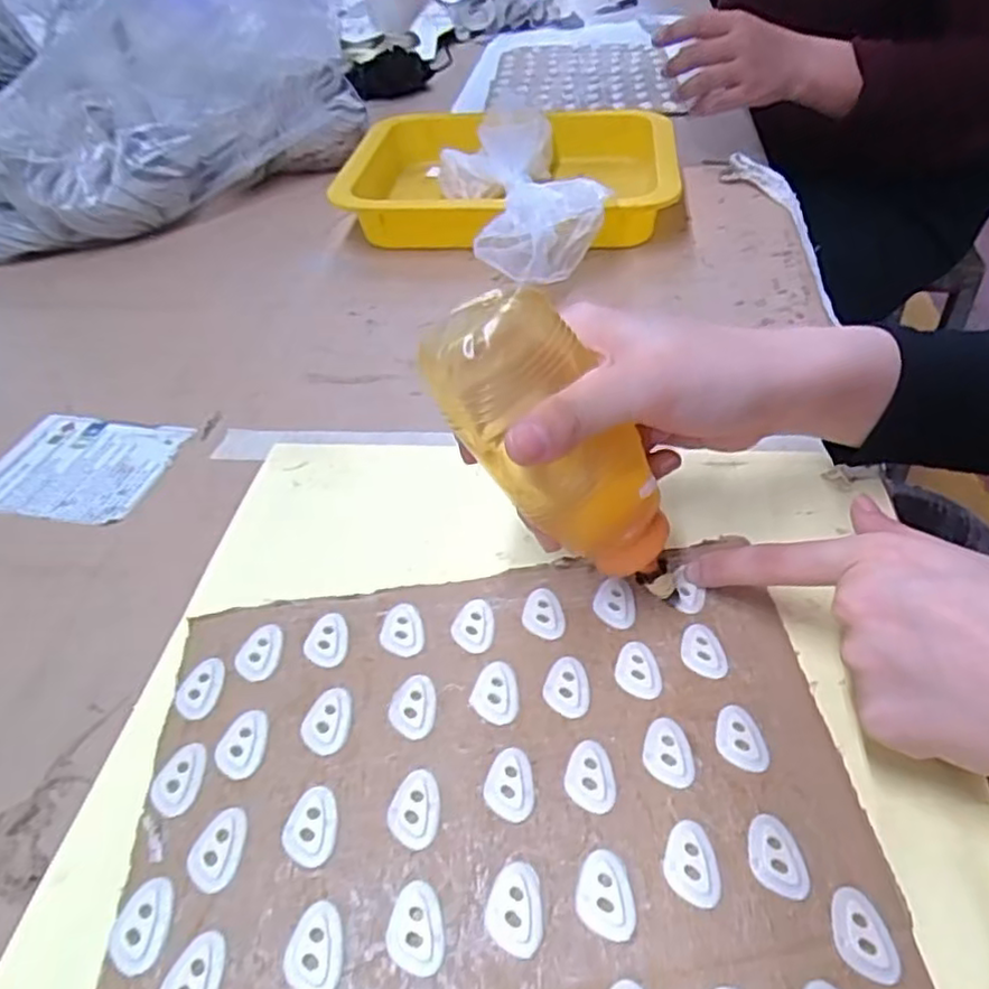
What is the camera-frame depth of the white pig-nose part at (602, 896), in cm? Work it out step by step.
Opposite edges: (605, 850), (605, 940)
Real size across the line of sight ~ 2.8 cm
Size in pixels = 940 - 850 = 90 px
Focal length ~ 750 px
Distance from the camera = focal length * real size / size in pixels = 750 * 2.8 / 90 = 23.3 cm
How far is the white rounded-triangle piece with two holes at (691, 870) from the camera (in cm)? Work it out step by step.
Opposite edges: (684, 819), (703, 910)
Real size across the line of sight ~ 2.9 cm
Size in pixels = sqrt((703 - 684)**2 + (910 - 819)**2) = 93 px
Distance from the camera = focal length * real size / size in pixels = 750 * 2.9 / 93 = 23.4 cm
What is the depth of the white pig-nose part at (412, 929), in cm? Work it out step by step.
Opposite edges: (416, 880), (416, 977)
Real size across the line of sight ~ 2.9 cm
Size in pixels = 977 - 880 = 97 px
Distance from the camera = focal length * real size / size in pixels = 750 * 2.9 / 97 = 22.4 cm
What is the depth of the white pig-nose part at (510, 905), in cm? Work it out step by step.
Opposite edges: (512, 862), (519, 959)
Real size across the line of sight ~ 3.0 cm
Size in pixels = sqrt((519 - 512)**2 + (959 - 862)**2) = 97 px
Distance from the camera = focal length * real size / size in pixels = 750 * 3.0 / 97 = 23.2 cm
